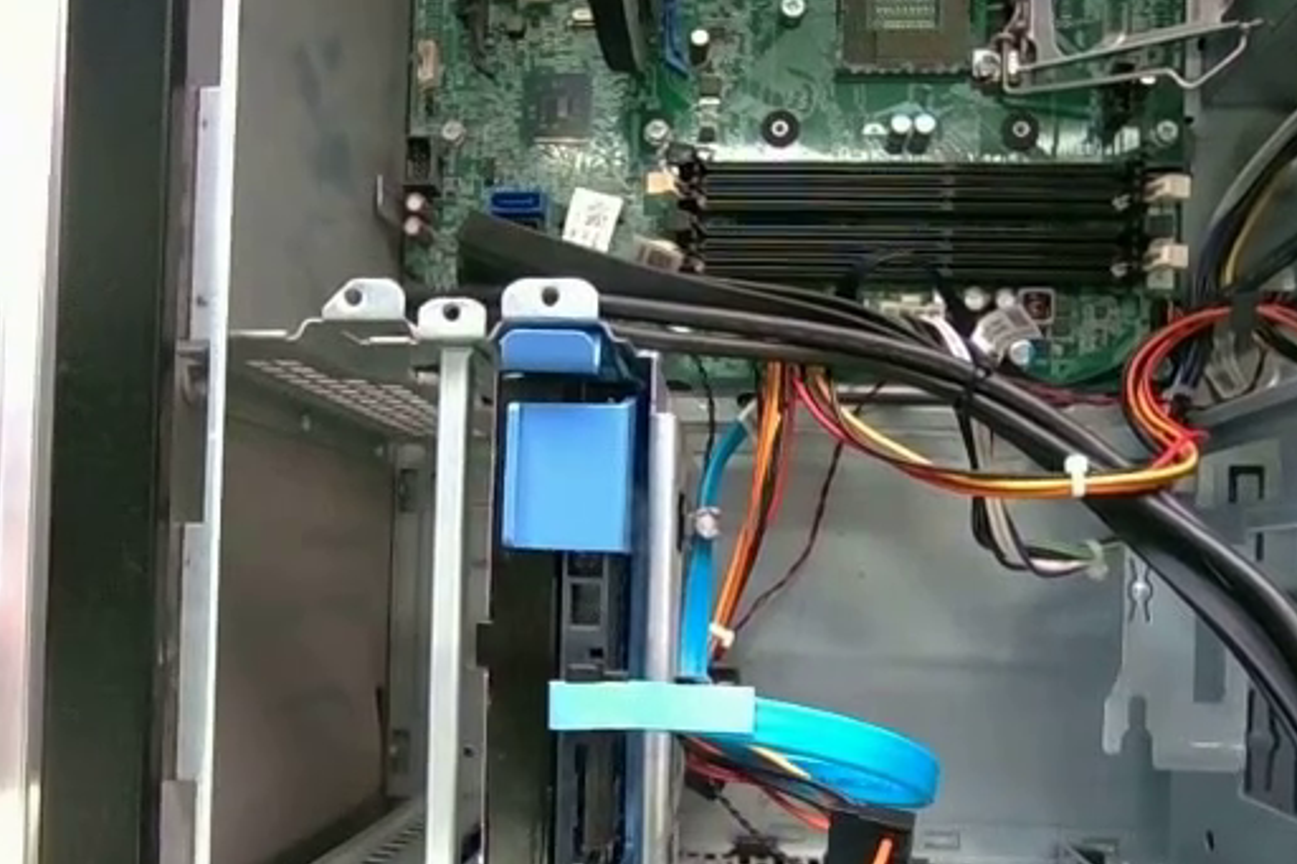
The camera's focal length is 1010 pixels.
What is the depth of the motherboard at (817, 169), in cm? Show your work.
Actual size ≈ 23.6 cm
Endpoints: (406, 169), (1164, 169)
Size in the image = 1164 − 406 = 758 px
Distance from the camera = focal length × actual size ÷ size in the image = 1010 × 23.6 ÷ 758 = 31.4 cm
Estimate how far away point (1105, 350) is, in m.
0.31
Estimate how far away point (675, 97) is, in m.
0.32
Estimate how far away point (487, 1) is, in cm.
32.4
